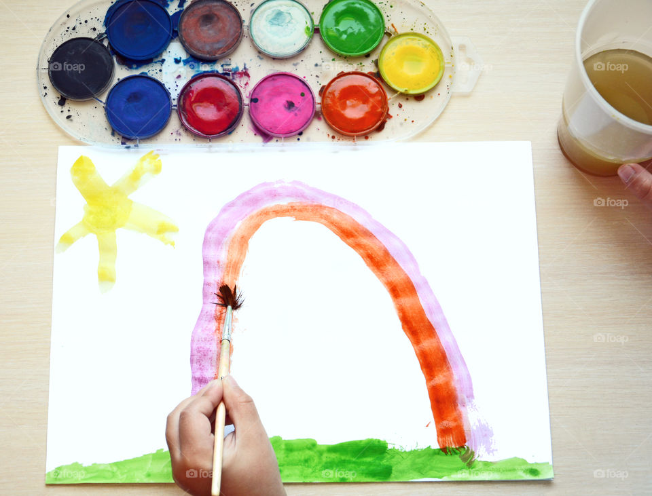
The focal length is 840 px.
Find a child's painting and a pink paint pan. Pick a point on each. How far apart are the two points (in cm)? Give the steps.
Child's painting: at (317, 315), depth ≈ 46.3 cm
Pink paint pan: at (282, 104), depth ≈ 48.5 cm
Gap across the image ≈ 12.2 cm
Depth gap = 48.5 - 46.3 = 2.2 cm
Distance = √(gap across the image² + depth gap²) = √(12.2² + 2.2²) = 12.4 cm
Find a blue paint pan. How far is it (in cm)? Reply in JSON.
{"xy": [138, 106], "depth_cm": 48.3}
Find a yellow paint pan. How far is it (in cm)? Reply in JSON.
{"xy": [411, 63], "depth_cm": 48.8}
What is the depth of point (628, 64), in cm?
46.1
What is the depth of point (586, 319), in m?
0.46
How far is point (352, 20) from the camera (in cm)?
49.2
